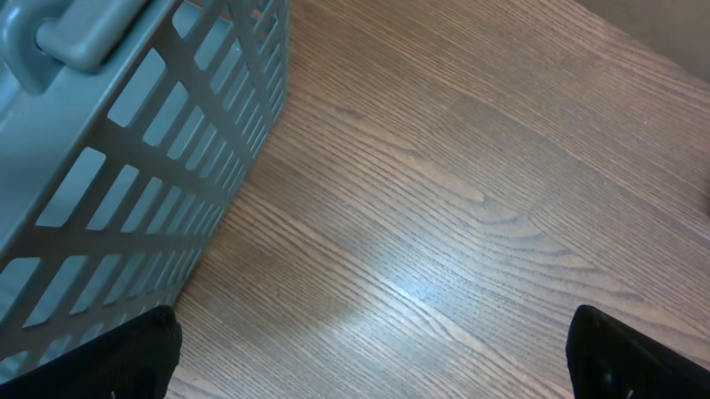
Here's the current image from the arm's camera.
Along the camera's viewing axis, the spot at x=686, y=187 is 376mm out.
The additional distance from the camera to the spot at x=424, y=297, beyond the spot at x=134, y=287, is 153mm.
Of the spot at x=662, y=258 and the spot at x=645, y=349, the shallower in depth is the spot at x=645, y=349.
Depth-wise, of the spot at x=93, y=377 and the spot at x=668, y=286, the nearer is the spot at x=93, y=377.
